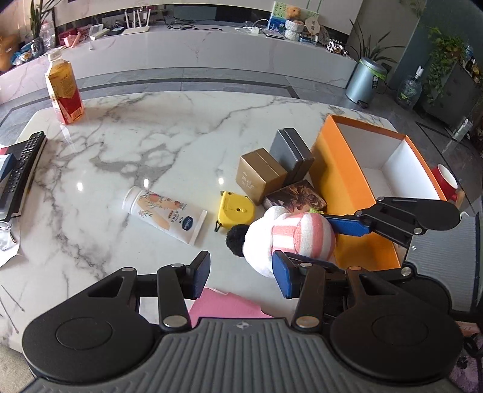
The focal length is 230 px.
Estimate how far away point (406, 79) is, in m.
1.755
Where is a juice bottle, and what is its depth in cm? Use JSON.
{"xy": [63, 91], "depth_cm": 32.0}
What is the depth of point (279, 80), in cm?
152.9
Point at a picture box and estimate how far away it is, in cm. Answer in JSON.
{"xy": [299, 196], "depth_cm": 34.0}
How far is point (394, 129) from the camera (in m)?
0.622
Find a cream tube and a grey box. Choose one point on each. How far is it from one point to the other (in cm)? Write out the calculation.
Cream tube: at (166, 213), depth ≈ 29.1 cm
Grey box: at (292, 151), depth ≈ 32.2 cm
Offset across the image ≈ 19.8 cm
Depth offset = 32.2 - 29.1 = 3.1 cm
Distance = sqrt(offset across the image^2 + depth offset^2) = sqrt(19.8^2 + 3.1^2) = 20.0 cm
